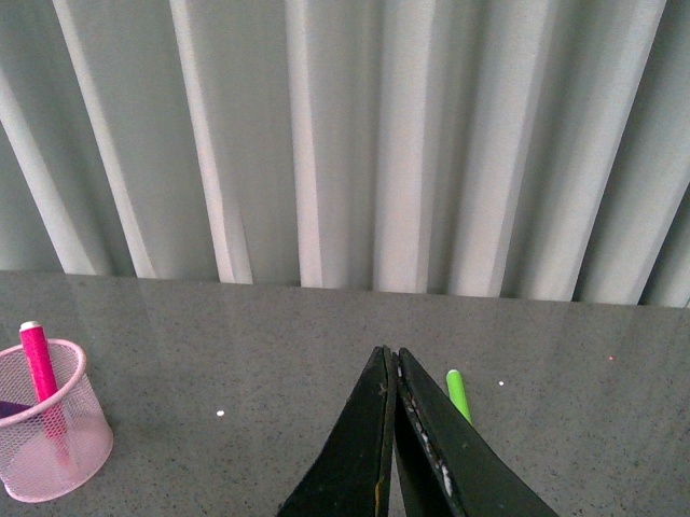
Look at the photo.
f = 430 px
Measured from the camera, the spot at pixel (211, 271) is 70.6 centimetres away.
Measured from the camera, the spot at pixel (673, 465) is 37.3 centimetres away.
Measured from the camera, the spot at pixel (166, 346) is 51.9 centimetres away.
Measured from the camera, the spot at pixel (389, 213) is 56.0 centimetres away.
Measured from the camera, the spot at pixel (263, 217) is 60.9 centimetres away.
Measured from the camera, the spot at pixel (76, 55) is 46.5 centimetres away.
